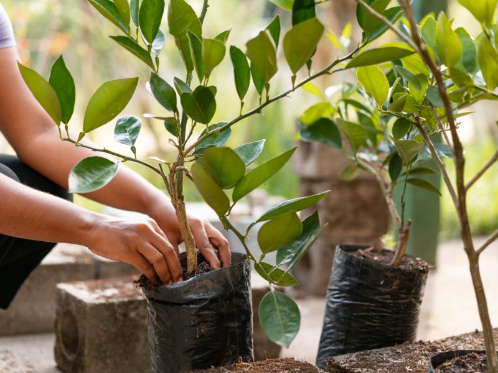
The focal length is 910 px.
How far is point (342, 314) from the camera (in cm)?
163.5
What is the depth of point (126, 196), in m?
1.631
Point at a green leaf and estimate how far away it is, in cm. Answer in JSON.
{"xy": [63, 88], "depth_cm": 128.6}
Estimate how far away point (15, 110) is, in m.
1.722
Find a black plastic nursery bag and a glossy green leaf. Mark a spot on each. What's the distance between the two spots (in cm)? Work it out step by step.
Black plastic nursery bag: pixel (368, 304), depth ≈ 158.9 cm
Glossy green leaf: pixel (292, 206), depth ≈ 128.9 cm
Gap in the image plane ≈ 23.3 cm
Depth gap = 158.9 − 128.9 = 30.0 cm
Total distance = √(gap in the image plane² + depth gap²) = √(23.3² + 30.0²) = 38.0 cm
